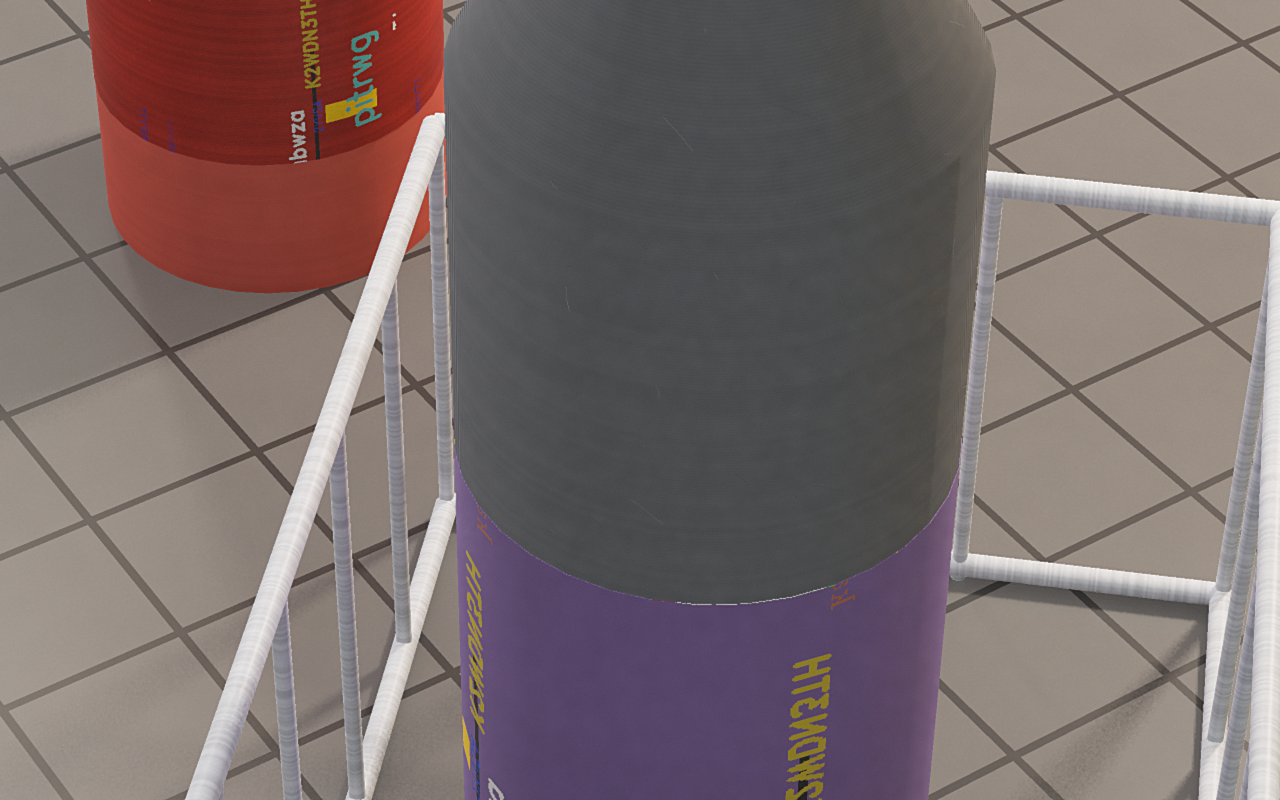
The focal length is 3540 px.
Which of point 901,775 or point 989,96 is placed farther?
point 901,775

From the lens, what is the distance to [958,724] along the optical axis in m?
0.776

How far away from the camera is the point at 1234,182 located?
3.039ft

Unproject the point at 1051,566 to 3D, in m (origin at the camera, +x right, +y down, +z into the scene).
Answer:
(0.094, 0.038, 0.805)

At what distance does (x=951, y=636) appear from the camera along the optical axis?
31.36 inches

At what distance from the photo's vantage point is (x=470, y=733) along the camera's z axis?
0.643 meters

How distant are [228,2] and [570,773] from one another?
0.915ft

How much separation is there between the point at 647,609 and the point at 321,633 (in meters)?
0.225

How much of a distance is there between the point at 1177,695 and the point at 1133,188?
121 millimetres

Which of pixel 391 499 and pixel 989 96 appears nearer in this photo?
pixel 989 96

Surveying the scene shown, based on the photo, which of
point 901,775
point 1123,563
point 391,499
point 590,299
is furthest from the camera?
point 1123,563

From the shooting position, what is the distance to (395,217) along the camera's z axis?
72.3cm

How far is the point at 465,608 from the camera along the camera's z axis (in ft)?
2.047

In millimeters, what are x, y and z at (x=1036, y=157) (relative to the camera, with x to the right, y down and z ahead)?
(105, -64, 933)

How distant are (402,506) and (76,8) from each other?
0.279 meters

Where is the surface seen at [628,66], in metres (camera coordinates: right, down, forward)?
(-0.002, -0.050, 0.527)

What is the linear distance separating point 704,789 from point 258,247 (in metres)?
0.307

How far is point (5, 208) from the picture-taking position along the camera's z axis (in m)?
0.912

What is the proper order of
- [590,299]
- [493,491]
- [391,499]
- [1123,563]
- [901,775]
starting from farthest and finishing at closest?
[1123,563]
[391,499]
[901,775]
[493,491]
[590,299]

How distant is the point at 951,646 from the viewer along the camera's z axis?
0.794 m

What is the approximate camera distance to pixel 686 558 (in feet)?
1.883

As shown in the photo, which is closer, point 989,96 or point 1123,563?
point 989,96

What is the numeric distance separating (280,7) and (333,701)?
6.61 inches
